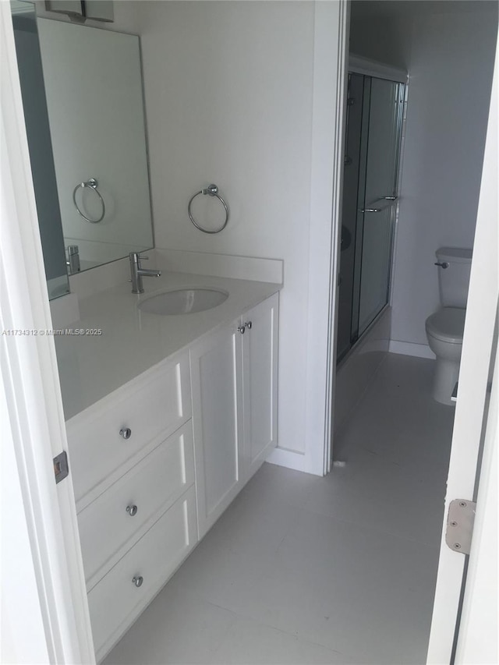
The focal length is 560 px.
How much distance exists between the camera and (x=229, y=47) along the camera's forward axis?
2.09m

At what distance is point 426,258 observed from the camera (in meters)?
3.60

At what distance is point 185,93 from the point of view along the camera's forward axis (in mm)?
2223

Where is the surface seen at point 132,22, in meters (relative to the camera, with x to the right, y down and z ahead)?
(-0.46, -1.21, 2.18)

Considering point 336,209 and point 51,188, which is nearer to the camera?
point 51,188

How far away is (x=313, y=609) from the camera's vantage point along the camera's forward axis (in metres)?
1.81

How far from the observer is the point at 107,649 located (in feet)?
5.07

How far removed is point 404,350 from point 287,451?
1.62 m

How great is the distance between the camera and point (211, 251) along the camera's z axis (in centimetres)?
240

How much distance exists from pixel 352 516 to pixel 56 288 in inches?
55.9

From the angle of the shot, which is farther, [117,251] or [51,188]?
[117,251]

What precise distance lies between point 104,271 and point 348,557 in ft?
4.67

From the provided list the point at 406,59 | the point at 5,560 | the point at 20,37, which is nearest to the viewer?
the point at 5,560

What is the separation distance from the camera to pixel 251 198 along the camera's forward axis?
2258 millimetres

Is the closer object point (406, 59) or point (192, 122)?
point (192, 122)

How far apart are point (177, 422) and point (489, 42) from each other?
9.05 feet

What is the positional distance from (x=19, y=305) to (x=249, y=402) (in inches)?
56.7

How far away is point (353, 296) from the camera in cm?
314

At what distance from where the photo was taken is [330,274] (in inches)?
87.3

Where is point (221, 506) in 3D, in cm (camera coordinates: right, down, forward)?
(-10, 65, 210)

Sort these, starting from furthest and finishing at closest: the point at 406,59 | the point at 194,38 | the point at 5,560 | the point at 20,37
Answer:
the point at 406,59 → the point at 194,38 → the point at 20,37 → the point at 5,560

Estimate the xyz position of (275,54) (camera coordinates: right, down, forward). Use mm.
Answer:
(95, -1010, 2043)

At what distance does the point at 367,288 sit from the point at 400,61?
4.37 ft
